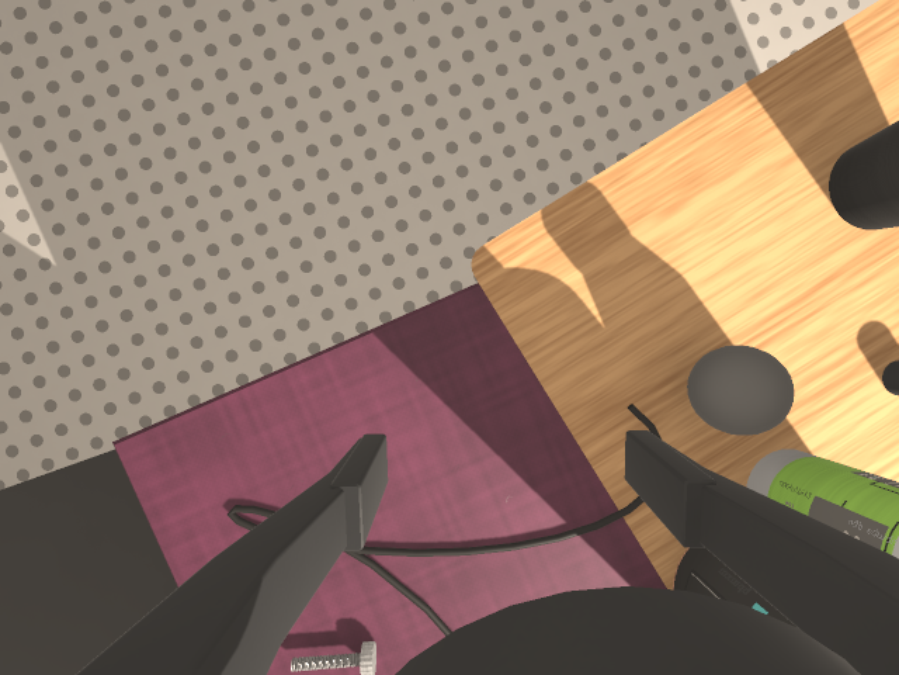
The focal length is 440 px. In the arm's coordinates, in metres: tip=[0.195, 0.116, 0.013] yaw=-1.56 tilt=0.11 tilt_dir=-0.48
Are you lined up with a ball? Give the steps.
Ball: pixel (740, 390)
Going straight down, the gripper lands at: (480, 412)
Offset right in the image ≈ 0.111 m
Offset up in the image ≈ 0.014 m
Image right, in the arm's axes = (cos(yaw), sin(yaw)) = (cos(-1.56), sin(-1.56)) = (0.011, -1.000)
Image up, in the arm's axes = (-sin(yaw), cos(yaw)) = (1.000, 0.011)
Move = offset right * image right + offset up * image up = 0.111 * (0.011, -1.000) + 0.014 * (1.000, 0.011) = (0.015, -0.111) m
Target = tip + move = (0.195, 0.116) + (0.015, -0.111) = (0.210, 0.005) m
Length of the move = sqrt(0.015^2 + (-0.111)^2) = 0.112 m
Lined up (within 0.02 m)? 0.112 >= 0.02, so no
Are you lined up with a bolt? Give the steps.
Bolt: pixel (340, 661)
Going straight down, the gripper lands at: (480, 412)
Offset right in the image ≈ -0.073 m
Offset up in the image ≈ -0.120 m
Image right, in the arm's axes = (cos(yaw), sin(yaw)) = (cos(-1.56), sin(-1.56)) = (0.011, -1.000)
Image up, in the arm's axes = (-sin(yaw), cos(yaw)) = (1.000, 0.011)
Move = offset right * image right + offset up * image up = -0.073 * (0.011, -1.000) + (-0.120) * (1.000, 0.011) = (-0.121, 0.072) m
Target = tip + move = (0.195, 0.116) + (-0.121, 0.072) = (0.074, 0.188) m
Length of the move = sqrt((-0.121)^2 + 0.072^2) = 0.141 m
Lined up (within 0.02 m)? 0.141 >= 0.02, so no
